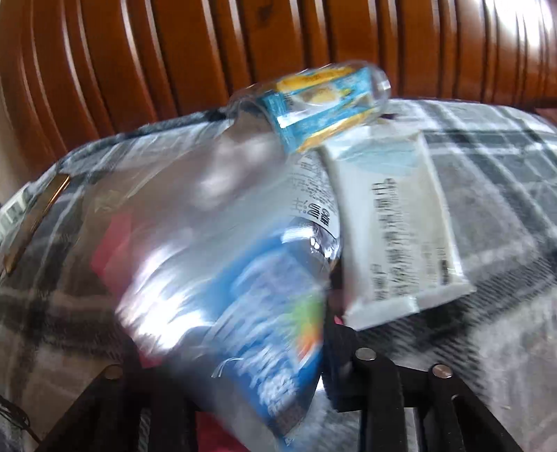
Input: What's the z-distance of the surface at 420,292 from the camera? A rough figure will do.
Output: About 5 inches from the camera.
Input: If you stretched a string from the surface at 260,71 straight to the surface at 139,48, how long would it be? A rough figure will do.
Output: About 7 inches, straight-line.
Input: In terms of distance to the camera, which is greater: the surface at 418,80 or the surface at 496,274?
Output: The surface at 418,80 is farther.
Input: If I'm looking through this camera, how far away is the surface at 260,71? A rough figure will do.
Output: 12 inches, roughly.
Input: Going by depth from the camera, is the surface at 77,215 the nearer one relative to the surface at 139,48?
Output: yes
